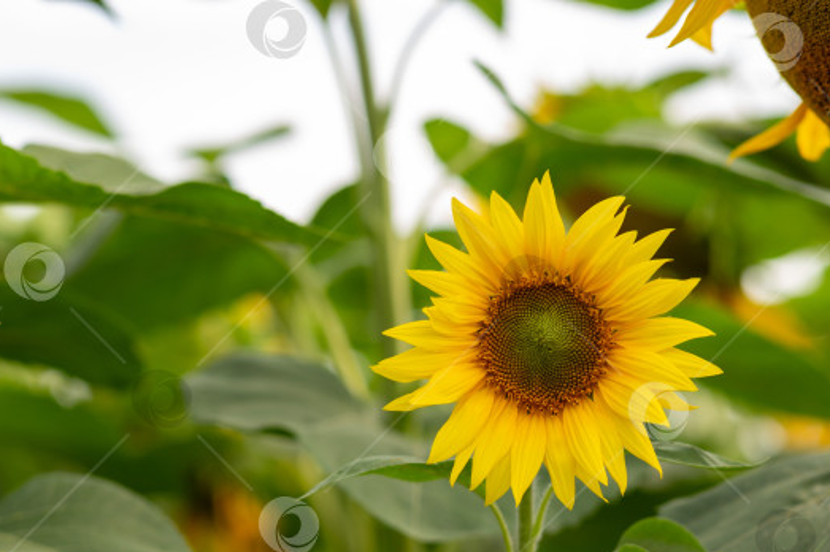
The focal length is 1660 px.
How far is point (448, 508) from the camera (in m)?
0.758
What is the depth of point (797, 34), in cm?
64.0
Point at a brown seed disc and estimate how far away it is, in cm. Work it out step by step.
Location: (543, 345)
Opposite edges: (540, 275), (546, 413)
Size in pixels = √((546 - 540)² + (413 - 275)²) = 138 px
Physical size ≈ 5.2 cm
Depth = focal length · physical size / size in pixels = 1660 · 5.2 / 138 = 62.6 cm
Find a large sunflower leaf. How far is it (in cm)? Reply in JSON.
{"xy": [99, 184], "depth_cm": 73.3}
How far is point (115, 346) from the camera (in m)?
0.869
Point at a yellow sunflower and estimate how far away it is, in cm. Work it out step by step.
Location: (546, 345)
Opposite edges: (495, 500), (591, 208)
Size in pixels = √((591 - 495)² + (500 - 208)²) = 307 px
Physical size ≈ 11.5 cm
Depth = focal length · physical size / size in pixels = 1660 · 11.5 / 307 = 62.2 cm
